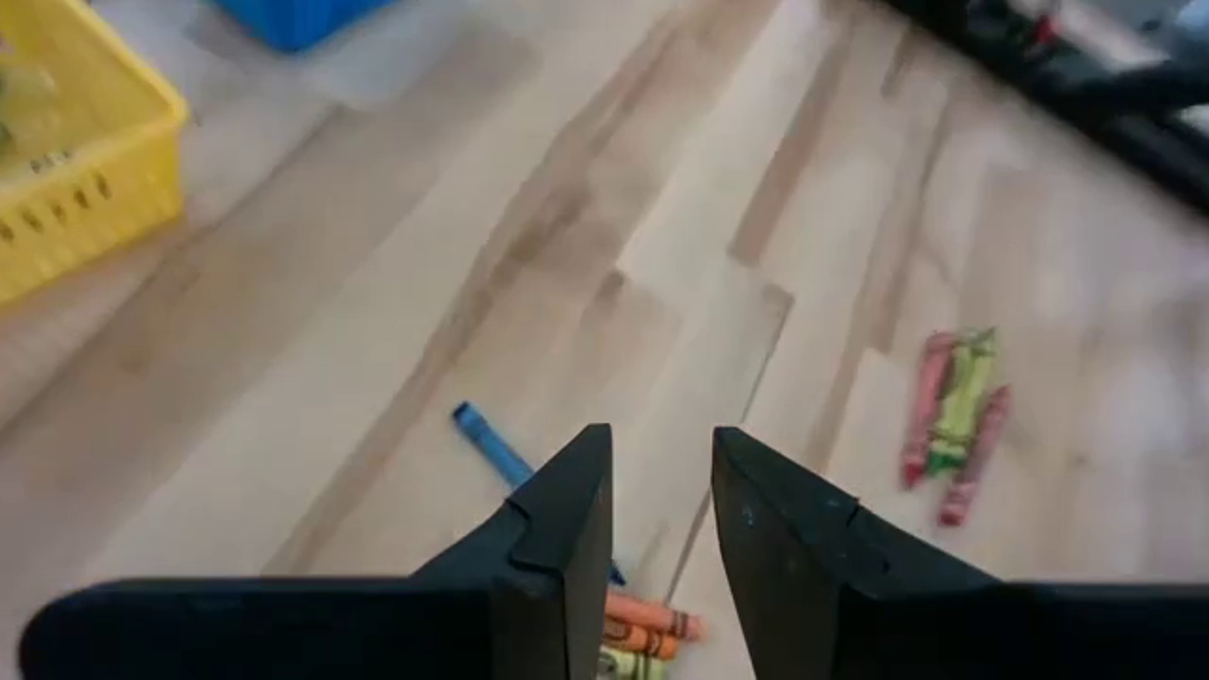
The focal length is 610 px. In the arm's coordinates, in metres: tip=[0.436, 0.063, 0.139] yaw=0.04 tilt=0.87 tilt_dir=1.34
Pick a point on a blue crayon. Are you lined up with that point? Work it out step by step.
Blue crayon: at (476, 427)
Where the gripper would land, going straight down: (529, 560)
Error right in the picture ≈ -0.024 m
Error up in the picture ≈ 0.047 m
Picture right, in the arm's axes = (cos(yaw), sin(yaw)) = (cos(0.04), sin(0.04)) = (0.999, 0.040)
Picture up, in the arm's axes = (-sin(yaw), cos(yaw)) = (-0.040, 0.999)
Move = error right * picture right + error up * picture up = -0.024 * (0.999, 0.040) + 0.047 * (-0.040, 0.999) = (-0.026, 0.046) m
Goal = tip + move = (0.436, 0.063) + (-0.026, 0.046) = (0.410, 0.109) m
Distance to move = sqrt((-0.026)^2 + 0.046^2) = 0.053 m
Lined up (within 0.02 m)? 0.053 >= 0.02, so no
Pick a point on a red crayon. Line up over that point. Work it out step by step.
Red crayon: at (954, 509)
Where the gripper would land, going straight down: (529, 560)
Error right in the picture ≈ 0.196 m
Error up in the picture ≈ 0.029 m
Picture right, in the arm's axes = (cos(yaw), sin(yaw)) = (cos(0.04), sin(0.04)) = (0.999, 0.040)
Picture up, in the arm's axes = (-sin(yaw), cos(yaw)) = (-0.040, 0.999)
Move = error right * picture right + error up * picture up = 0.196 * (0.999, 0.040) + 0.029 * (-0.040, 0.999) = (0.195, 0.037) m
Goal = tip + move = (0.436, 0.063) + (0.195, 0.037) = (0.631, 0.100) m
Distance to move = sqrt(0.195^2 + 0.037^2) = 0.198 m
Already lined up (within 0.02 m)? 0.198 >= 0.02, so no
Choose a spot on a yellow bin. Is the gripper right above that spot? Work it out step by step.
Yellow bin: at (95, 114)
Where the gripper would land, going straight down: (529, 560)
Error right in the picture ≈ -0.182 m
Error up in the picture ≈ 0.152 m
Picture right, in the arm's axes = (cos(yaw), sin(yaw)) = (cos(0.04), sin(0.04)) = (0.999, 0.040)
Picture up, in the arm's axes = (-sin(yaw), cos(yaw)) = (-0.040, 0.999)
Move = error right * picture right + error up * picture up = -0.182 * (0.999, 0.040) + 0.152 * (-0.040, 0.999) = (-0.188, 0.145) m
Goal = tip + move = (0.436, 0.063) + (-0.188, 0.145) = (0.248, 0.208) m
Distance to move = sqrt((-0.188)^2 + 0.145^2) = 0.237 m
Lined up (within 0.02 m)? 0.237 >= 0.02, so no
